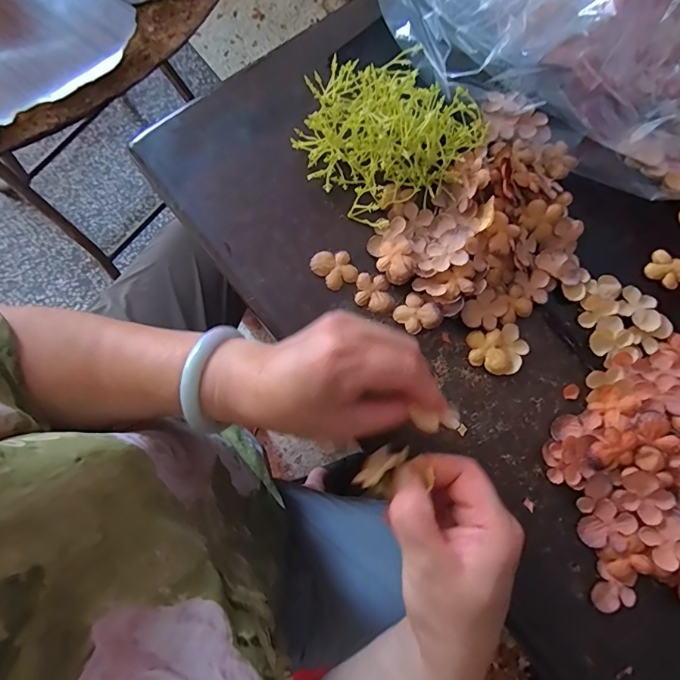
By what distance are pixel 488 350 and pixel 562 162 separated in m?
0.190

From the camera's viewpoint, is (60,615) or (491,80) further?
(491,80)

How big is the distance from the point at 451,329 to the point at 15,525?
296mm

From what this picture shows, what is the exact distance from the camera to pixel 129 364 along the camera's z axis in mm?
273

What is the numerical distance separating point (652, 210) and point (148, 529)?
461 millimetres

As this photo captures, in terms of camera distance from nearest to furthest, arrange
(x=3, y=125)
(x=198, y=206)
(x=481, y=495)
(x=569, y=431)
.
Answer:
(x=481, y=495) < (x=569, y=431) < (x=198, y=206) < (x=3, y=125)

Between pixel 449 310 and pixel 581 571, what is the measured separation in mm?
212

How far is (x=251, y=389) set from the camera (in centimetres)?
26.0

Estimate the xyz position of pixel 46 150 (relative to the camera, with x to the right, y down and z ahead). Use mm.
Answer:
(-806, -521, 1178)

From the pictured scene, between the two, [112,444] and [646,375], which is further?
[646,375]

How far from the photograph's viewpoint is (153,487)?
261mm

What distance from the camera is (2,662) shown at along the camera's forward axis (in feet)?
0.528

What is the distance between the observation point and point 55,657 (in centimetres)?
17.7

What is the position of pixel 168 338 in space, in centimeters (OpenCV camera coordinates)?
(-11.7, -0.1, 29.2)

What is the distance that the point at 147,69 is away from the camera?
1.510ft

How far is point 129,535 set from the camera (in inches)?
8.89

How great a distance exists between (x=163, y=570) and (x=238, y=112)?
36.4 cm

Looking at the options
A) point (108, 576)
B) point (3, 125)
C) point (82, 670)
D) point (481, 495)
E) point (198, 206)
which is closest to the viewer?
point (82, 670)

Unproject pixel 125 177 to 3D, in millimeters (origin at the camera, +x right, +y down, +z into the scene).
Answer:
(-624, -472, 1246)

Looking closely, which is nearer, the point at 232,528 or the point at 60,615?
the point at 60,615

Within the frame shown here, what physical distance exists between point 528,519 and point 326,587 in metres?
0.268

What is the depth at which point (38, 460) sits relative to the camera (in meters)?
0.205

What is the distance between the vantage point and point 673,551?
11.63 inches
